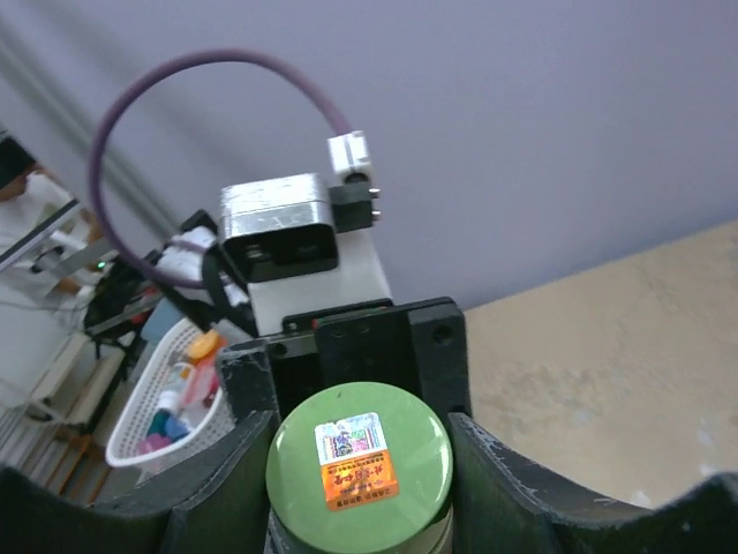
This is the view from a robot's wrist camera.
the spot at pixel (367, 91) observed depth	24.2 in
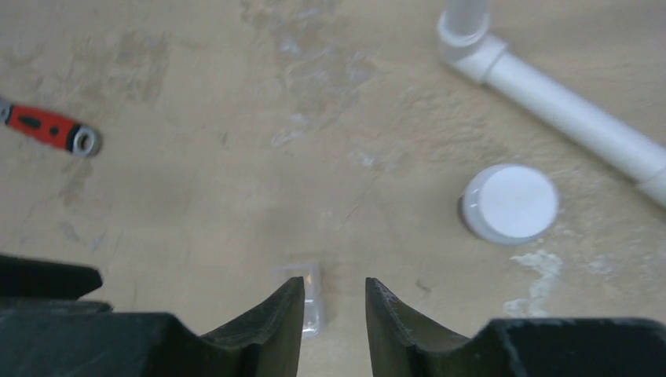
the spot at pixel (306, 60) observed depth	12.5 in
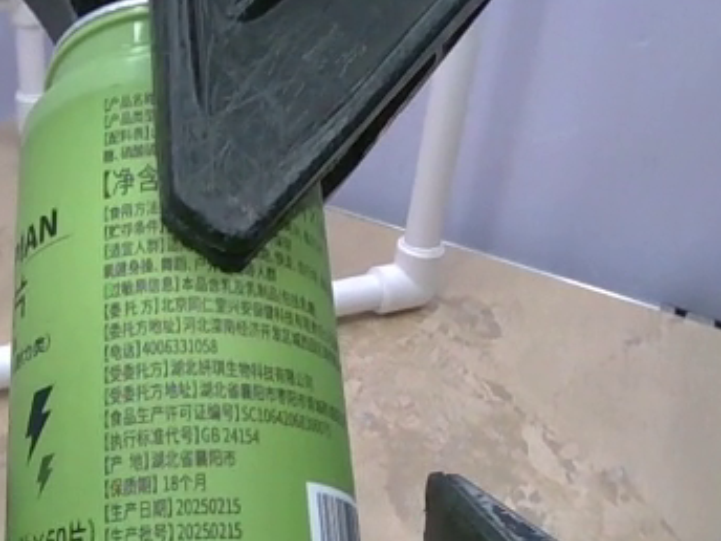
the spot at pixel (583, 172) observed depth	30.1 in
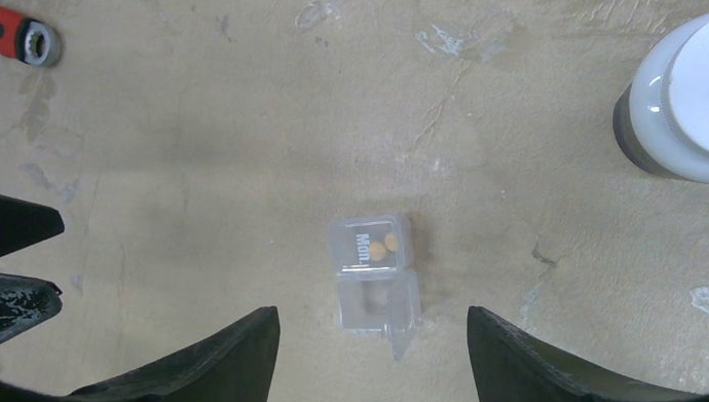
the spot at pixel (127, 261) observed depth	13.0 in
